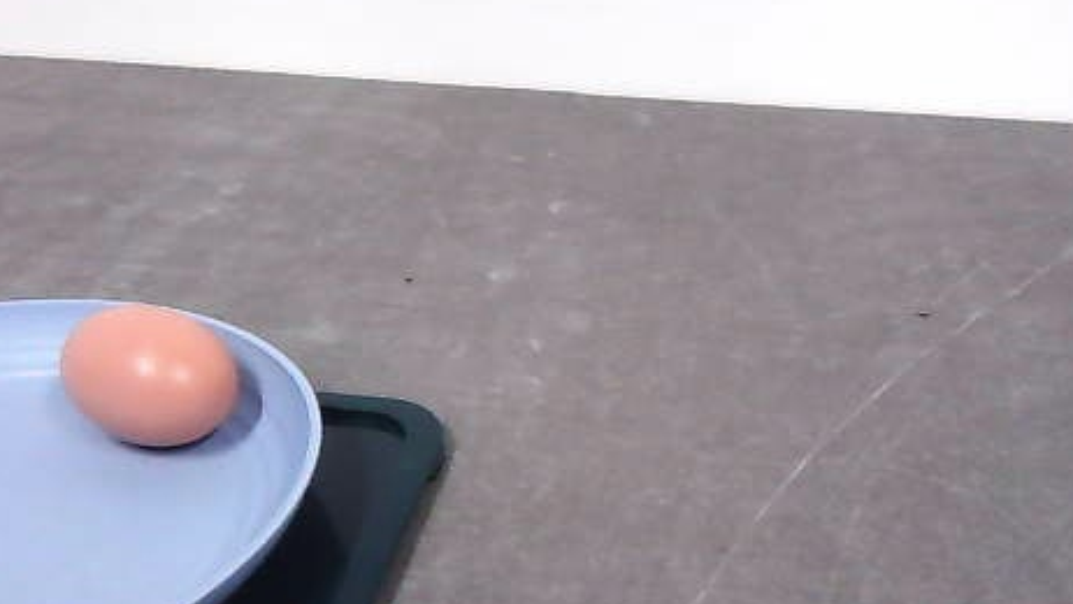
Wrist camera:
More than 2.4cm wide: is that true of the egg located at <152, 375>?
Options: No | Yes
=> Yes
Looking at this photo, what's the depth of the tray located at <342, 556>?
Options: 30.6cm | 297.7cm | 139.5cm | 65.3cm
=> 30.6cm
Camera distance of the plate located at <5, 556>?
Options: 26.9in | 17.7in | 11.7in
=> 11.7in
